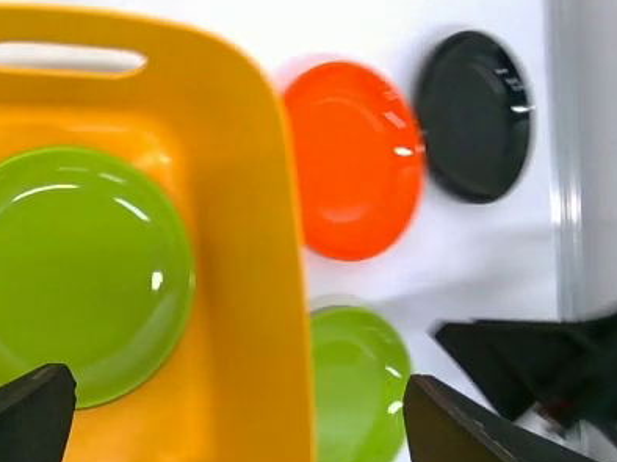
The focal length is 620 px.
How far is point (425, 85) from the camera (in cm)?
51.1
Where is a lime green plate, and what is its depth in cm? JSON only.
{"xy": [63, 260], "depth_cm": 35.4}
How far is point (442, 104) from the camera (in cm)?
52.7
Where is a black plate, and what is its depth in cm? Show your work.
Pixel: (470, 102)
Opposite edges: (456, 35), (495, 199)
Apparent size = √((495 - 456)² + (199 - 35)²) = 169 px
Physical size ≈ 14.7 cm
Distance = focal length · physical size / apparent size = 620 · 14.7 / 169 = 53.9 cm
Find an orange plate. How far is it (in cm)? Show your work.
Pixel: (359, 146)
Opposite edges: (345, 61), (372, 254)
Apparent size = √((372 - 345)² + (254 - 61)²) = 195 px
Physical size ≈ 14.8 cm
Distance = focal length · physical size / apparent size = 620 · 14.8 / 195 = 47.1 cm
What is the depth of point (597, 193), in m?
0.688
